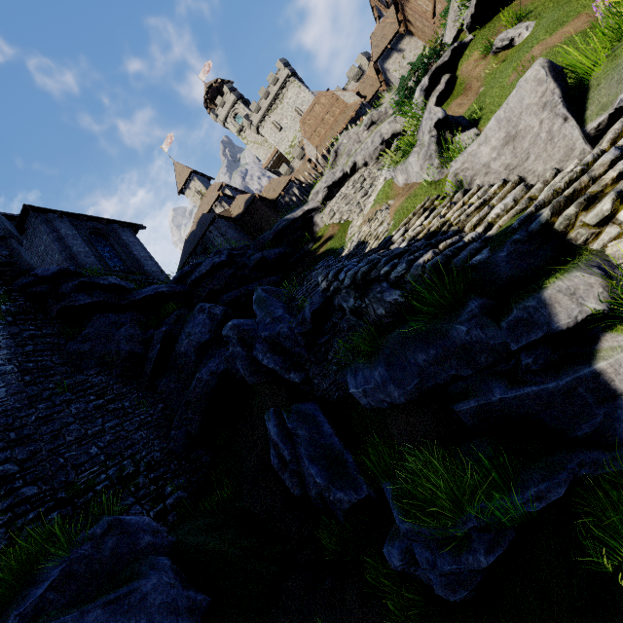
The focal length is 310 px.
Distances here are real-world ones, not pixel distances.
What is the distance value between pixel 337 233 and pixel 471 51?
10.0m

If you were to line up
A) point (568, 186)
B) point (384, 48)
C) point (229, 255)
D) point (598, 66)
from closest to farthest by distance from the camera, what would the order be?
point (568, 186), point (598, 66), point (229, 255), point (384, 48)

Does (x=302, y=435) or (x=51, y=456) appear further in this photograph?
(x=51, y=456)

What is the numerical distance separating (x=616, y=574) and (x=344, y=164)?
68.3 feet

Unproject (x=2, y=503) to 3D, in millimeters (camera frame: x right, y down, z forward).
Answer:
(-8542, 5314, 8609)

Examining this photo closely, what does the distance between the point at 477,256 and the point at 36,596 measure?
372 inches

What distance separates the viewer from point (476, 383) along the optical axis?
488cm

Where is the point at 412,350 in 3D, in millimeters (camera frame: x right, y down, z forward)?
(1577, 617, 4875)

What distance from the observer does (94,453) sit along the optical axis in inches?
431

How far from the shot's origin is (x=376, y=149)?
1855cm

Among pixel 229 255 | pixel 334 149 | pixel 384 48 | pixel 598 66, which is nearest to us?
pixel 598 66

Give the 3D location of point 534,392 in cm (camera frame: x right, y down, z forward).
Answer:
(280, 102, 390)

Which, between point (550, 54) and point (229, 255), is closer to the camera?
point (550, 54)

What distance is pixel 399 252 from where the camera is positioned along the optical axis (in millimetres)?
6352

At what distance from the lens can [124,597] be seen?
552cm

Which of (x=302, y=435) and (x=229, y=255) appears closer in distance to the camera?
(x=302, y=435)

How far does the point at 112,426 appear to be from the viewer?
39.4 feet

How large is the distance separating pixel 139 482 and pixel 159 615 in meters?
6.27

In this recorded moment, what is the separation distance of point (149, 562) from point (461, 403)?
6.82m

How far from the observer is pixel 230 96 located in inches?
2302

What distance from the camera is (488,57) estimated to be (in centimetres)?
1045

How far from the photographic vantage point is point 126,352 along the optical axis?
14.1m

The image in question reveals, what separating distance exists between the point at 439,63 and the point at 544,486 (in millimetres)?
13618
